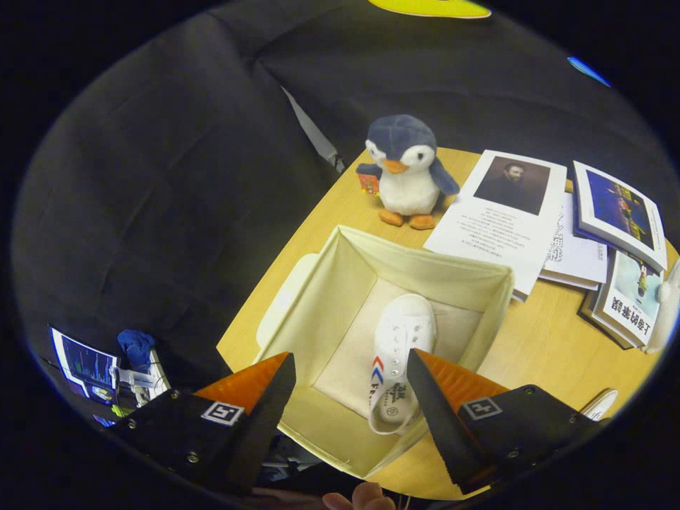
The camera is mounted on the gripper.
depth order the point at (263, 258) vs the point at (170, 297) - farther: The point at (263, 258)
closer one (the point at (340, 151), the point at (449, 108)): The point at (449, 108)
closer: the point at (256, 240) or the point at (504, 161): The point at (504, 161)
the point at (221, 309) distance from the point at (340, 151): 961 mm
the point at (263, 258)–the point at (449, 108) distance: 936 mm
the point at (221, 309) distance from viewpoint: 924 mm
Distance (the point at (504, 161), the point at (256, 240)): 902 mm
